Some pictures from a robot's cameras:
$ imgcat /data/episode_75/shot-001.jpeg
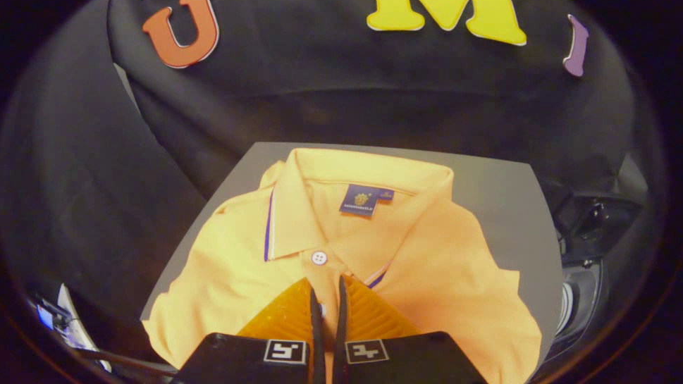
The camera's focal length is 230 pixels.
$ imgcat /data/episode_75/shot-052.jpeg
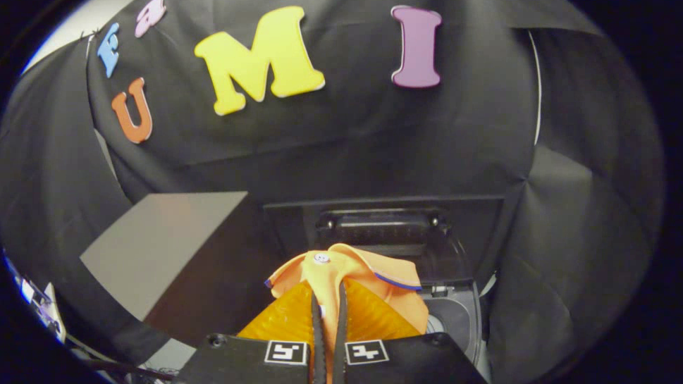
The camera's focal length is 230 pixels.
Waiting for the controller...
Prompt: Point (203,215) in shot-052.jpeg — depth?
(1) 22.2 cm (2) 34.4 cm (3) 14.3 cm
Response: (2)

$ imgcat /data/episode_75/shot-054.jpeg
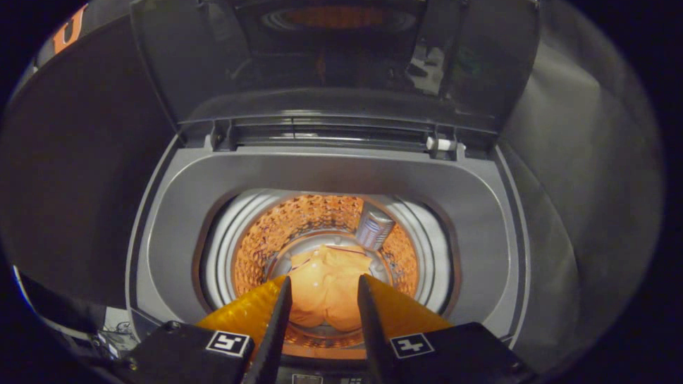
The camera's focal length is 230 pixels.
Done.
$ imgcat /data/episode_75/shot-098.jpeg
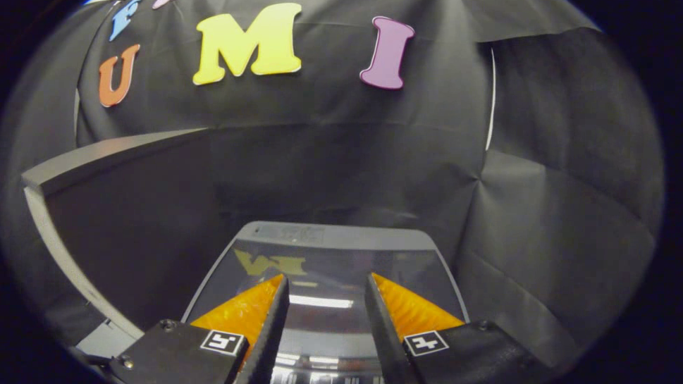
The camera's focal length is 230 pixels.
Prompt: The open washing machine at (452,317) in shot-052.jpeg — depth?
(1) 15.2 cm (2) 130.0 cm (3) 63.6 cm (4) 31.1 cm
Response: (4)

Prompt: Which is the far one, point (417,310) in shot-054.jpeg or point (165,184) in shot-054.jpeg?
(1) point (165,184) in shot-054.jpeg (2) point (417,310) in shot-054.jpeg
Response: (1)

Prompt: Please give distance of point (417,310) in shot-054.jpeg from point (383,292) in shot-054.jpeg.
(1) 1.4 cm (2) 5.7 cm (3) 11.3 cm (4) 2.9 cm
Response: (4)

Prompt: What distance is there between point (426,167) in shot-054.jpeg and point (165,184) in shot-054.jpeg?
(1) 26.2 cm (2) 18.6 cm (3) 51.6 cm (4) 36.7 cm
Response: (1)

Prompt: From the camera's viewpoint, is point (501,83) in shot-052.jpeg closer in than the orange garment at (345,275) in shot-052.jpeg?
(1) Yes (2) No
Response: (2)

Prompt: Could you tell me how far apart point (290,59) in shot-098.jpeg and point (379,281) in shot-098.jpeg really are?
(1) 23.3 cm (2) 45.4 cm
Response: (2)

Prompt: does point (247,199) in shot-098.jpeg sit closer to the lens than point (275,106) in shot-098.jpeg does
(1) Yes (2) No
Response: (2)

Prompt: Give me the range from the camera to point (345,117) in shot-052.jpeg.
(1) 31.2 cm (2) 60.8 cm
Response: (2)

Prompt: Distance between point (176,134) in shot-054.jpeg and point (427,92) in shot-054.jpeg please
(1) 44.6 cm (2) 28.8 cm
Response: (2)

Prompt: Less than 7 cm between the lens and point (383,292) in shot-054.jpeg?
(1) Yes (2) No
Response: (2)

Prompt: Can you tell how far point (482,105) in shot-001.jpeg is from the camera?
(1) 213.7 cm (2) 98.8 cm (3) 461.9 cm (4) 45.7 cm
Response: (4)

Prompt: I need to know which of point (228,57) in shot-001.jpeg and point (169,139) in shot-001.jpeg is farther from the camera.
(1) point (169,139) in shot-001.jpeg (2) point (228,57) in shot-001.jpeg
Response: (1)

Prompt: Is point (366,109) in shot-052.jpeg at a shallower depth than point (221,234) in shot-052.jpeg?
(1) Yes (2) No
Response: (2)

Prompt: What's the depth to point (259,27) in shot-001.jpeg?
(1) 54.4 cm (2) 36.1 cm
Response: (2)

